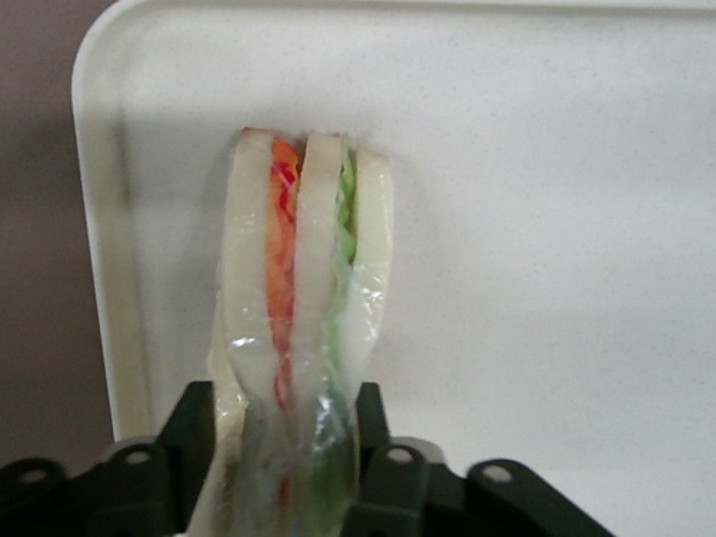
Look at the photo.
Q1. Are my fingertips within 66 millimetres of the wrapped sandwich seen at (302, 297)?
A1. yes

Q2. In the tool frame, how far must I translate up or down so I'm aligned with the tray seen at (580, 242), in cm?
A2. 4.3 centimetres up

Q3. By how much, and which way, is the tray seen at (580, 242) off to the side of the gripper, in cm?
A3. 10.3 centimetres right

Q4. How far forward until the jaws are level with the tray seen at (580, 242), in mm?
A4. 41 millimetres

